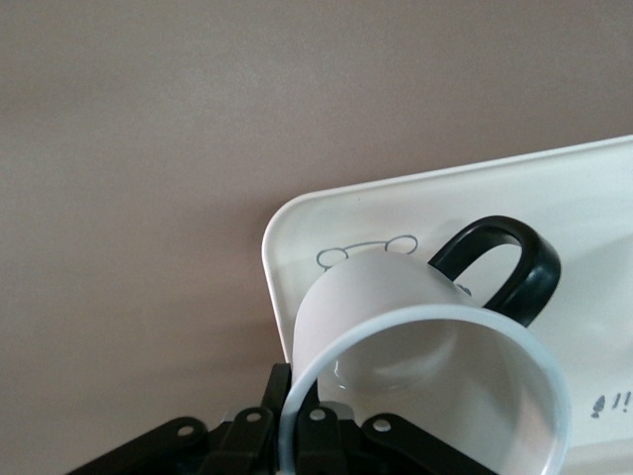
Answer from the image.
How far does the tray seen at (296, 224) lie from the point of view of this shot? Use a full sentence.
Relative to the camera, the tray seen at (296, 224) sits at a depth of 0.218 m.
Between pixel (566, 399) and pixel (447, 398), how much farther out is the latter? Use a full sentence.
The distance from the camera to pixel (447, 398) exceeds that to pixel (566, 399) by 0.056 m.
What is the true 3D distance from pixel (137, 268) to the tray seen at (296, 224)? Use a full sentence.
Going straight from pixel (137, 268) to the tray seen at (296, 224) covers 0.100 m.
What's the camera's distance to pixel (85, 167)? Use a full sentence.
The camera is separated from pixel (85, 167) by 0.215 m.
Pixel (301, 20) and pixel (137, 268): how much farther off is the second one? Use a full sentence.
Along the viewing axis, pixel (137, 268) lies beyond pixel (301, 20) by 0.031 m.
Pixel (566, 399) from pixel (447, 398), distance? Use a full sentence.
Pixel (566, 399) and pixel (447, 398) sit about 0.063 m from each other.
Range to pixel (438, 389)? Use a full sentence.
The distance between the lens and pixel (438, 389) is 0.181 m.
